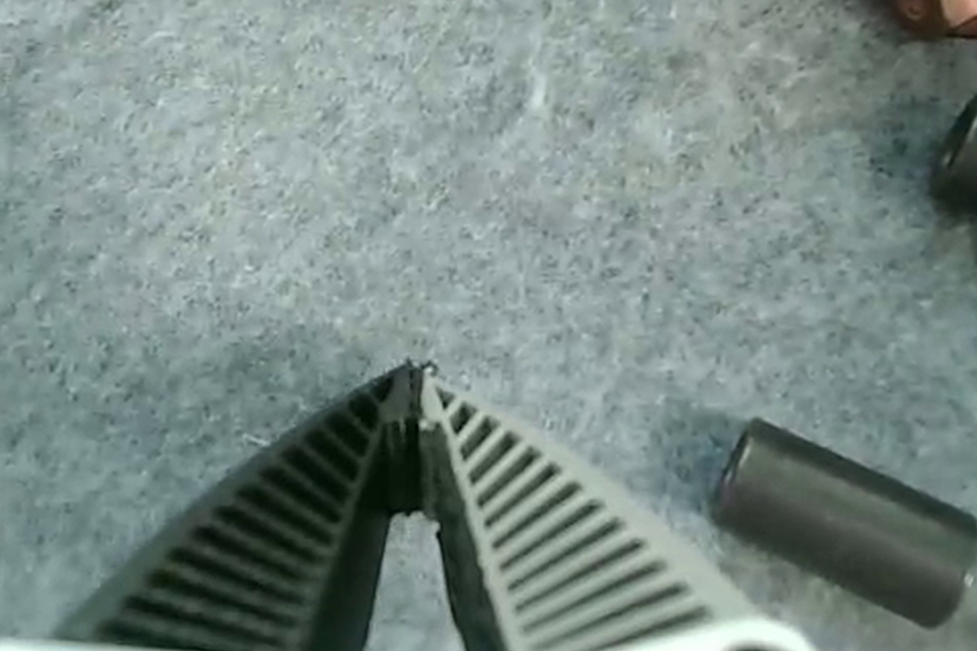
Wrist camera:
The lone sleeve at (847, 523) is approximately 17 mm in width.
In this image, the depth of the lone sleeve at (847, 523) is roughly 132 mm.
